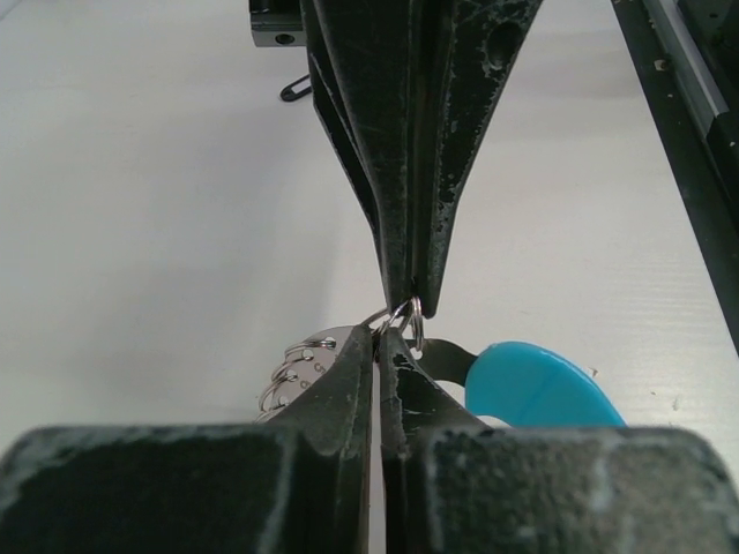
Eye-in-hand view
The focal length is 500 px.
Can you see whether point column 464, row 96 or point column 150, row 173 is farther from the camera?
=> The more distant is point column 150, row 173.
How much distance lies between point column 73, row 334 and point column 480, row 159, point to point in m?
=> Roughly 0.29 meters in a straight line.
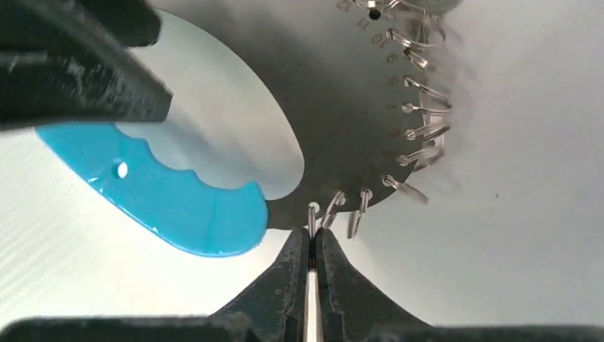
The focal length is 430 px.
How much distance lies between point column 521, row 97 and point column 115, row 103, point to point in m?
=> Roughly 0.15 meters in a straight line.
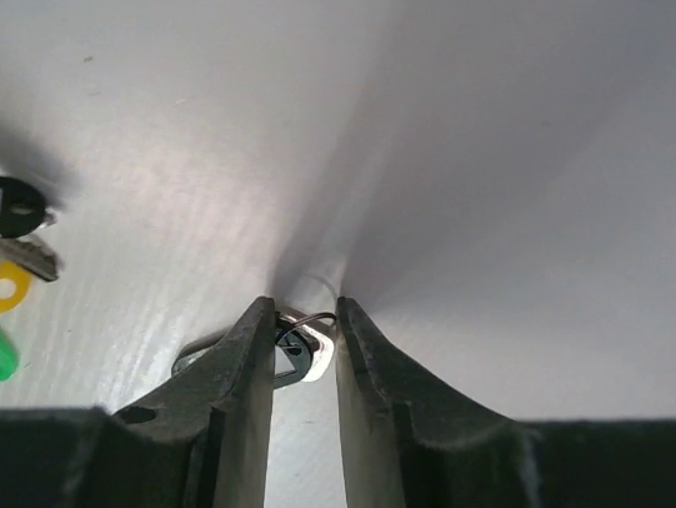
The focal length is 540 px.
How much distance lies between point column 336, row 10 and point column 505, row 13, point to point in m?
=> Roughly 0.04 meters in a straight line.
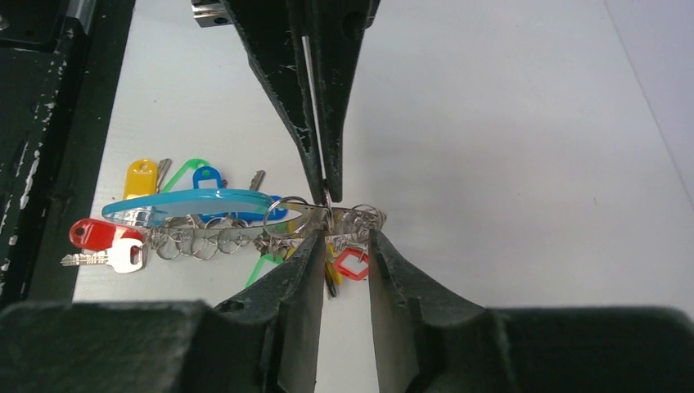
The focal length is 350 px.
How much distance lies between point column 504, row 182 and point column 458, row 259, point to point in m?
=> Roughly 0.12 meters in a straight line.
